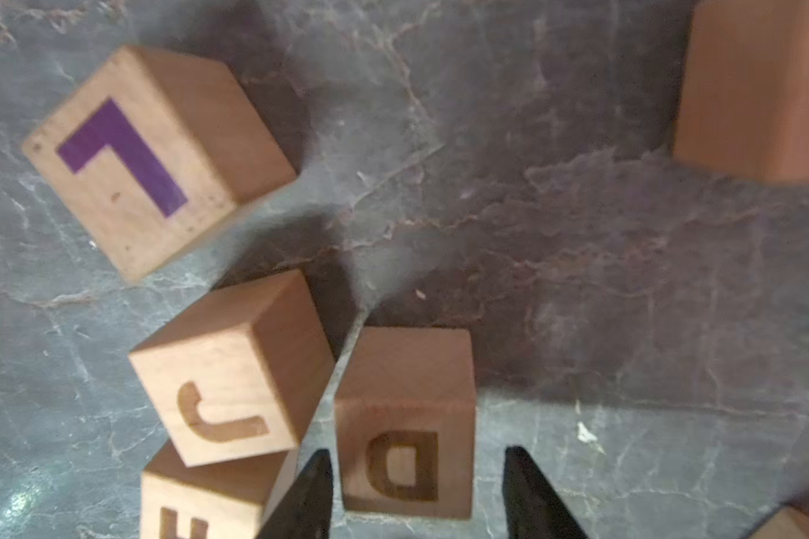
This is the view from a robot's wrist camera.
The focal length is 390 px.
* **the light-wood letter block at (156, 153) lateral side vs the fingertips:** left
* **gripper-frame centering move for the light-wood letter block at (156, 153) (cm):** left: 4.6 and up: 7.2
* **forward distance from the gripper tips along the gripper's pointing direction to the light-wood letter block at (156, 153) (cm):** 0.5
